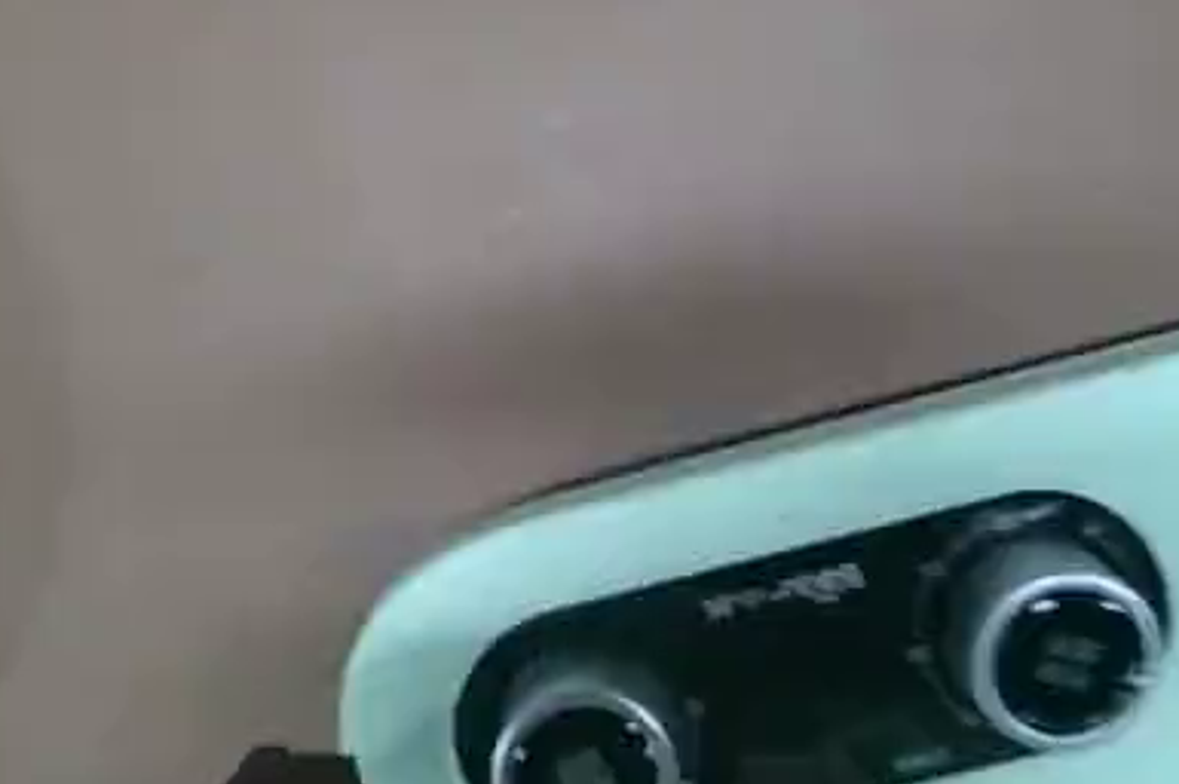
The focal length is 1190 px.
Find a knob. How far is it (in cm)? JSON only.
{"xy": [1051, 635], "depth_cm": 19.7}
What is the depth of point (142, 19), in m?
0.260
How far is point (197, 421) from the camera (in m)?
0.273
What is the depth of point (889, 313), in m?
0.267
